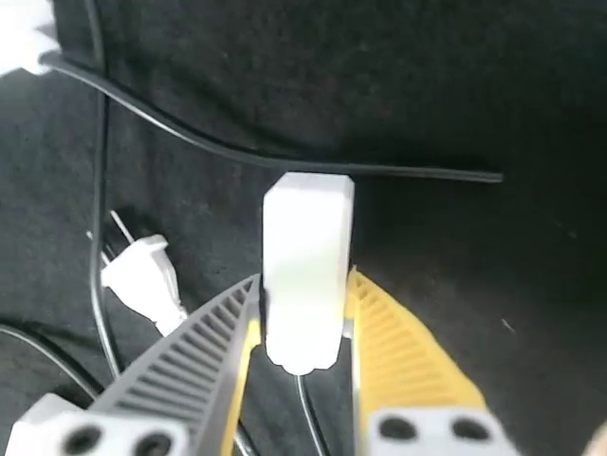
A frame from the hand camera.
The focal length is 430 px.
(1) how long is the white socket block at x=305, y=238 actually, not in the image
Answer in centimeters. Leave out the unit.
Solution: 5.6
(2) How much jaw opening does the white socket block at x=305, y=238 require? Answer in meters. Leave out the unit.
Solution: 0.022
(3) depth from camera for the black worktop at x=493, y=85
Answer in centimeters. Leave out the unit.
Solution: 11.5
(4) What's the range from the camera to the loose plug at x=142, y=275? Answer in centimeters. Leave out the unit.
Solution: 14.4
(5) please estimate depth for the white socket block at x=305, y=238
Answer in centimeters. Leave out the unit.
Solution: 10.9
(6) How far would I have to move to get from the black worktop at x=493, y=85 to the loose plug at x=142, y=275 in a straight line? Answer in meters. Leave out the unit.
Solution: 0.120
